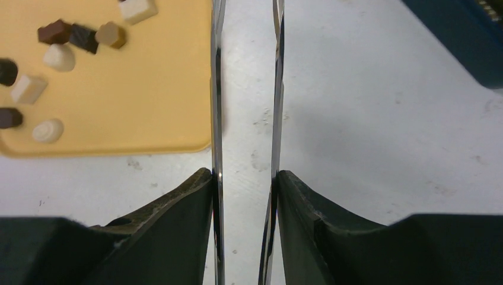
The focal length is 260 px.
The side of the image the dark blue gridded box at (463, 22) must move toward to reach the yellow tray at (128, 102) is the left.
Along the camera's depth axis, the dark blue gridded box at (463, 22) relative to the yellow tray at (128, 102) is closer.
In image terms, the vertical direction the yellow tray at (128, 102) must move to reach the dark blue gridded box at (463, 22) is up.
